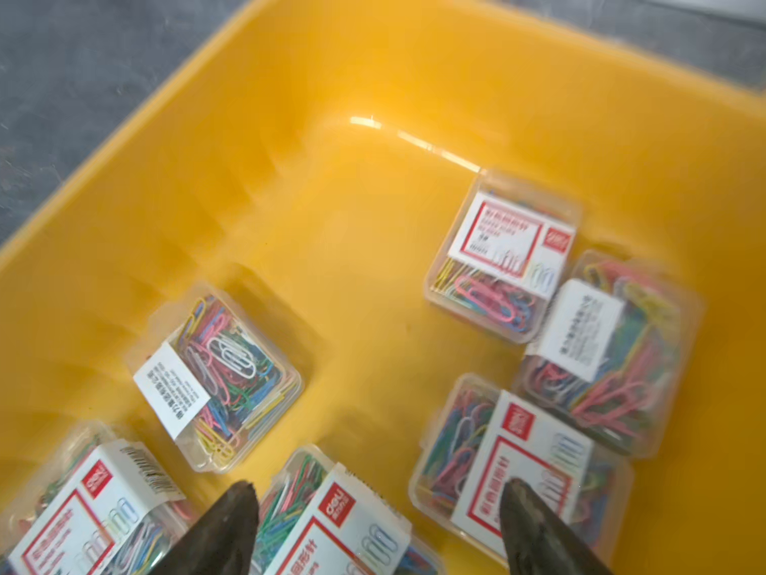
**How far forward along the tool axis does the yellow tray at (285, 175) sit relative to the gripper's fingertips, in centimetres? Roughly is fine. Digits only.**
15

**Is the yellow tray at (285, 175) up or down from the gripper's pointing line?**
up

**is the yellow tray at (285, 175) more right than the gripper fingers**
No.

